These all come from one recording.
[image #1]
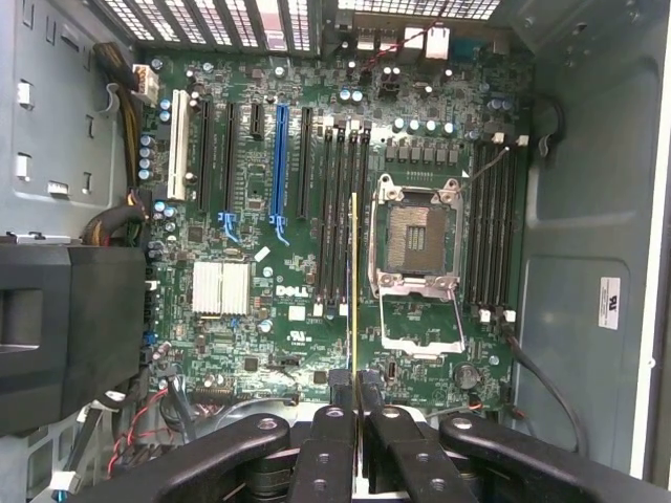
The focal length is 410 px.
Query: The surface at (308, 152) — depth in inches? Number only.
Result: 13.4
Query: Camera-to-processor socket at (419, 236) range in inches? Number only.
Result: 13.6
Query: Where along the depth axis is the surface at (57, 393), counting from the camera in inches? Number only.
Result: 8.9
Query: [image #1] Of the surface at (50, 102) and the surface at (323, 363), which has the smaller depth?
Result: surface at (50, 102)
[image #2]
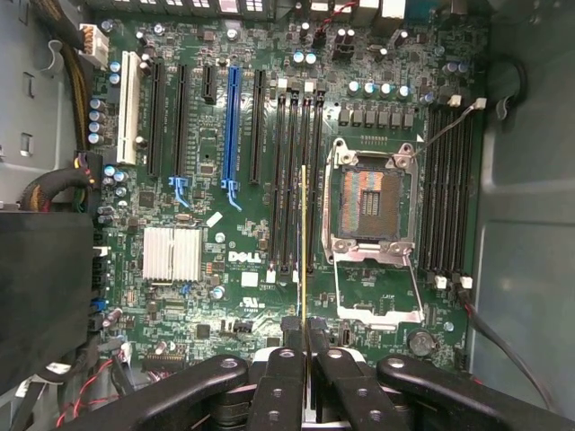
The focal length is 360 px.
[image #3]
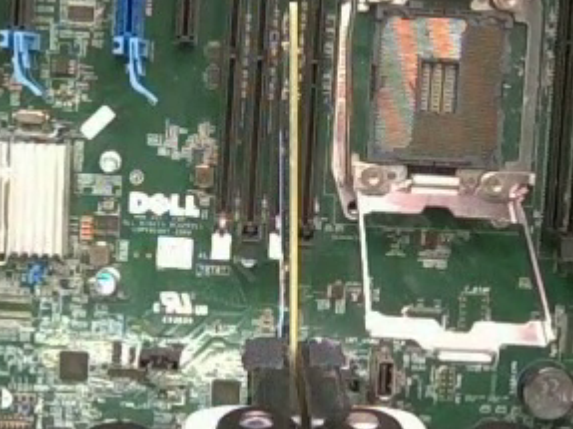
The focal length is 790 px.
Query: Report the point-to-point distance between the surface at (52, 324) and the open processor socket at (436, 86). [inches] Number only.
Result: 6.7
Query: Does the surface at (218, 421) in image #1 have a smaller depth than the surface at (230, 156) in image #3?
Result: No
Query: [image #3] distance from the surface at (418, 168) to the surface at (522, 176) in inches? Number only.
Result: 1.5
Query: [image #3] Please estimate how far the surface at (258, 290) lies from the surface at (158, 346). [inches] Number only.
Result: 1.7
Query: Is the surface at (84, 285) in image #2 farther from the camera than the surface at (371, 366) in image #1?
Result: No
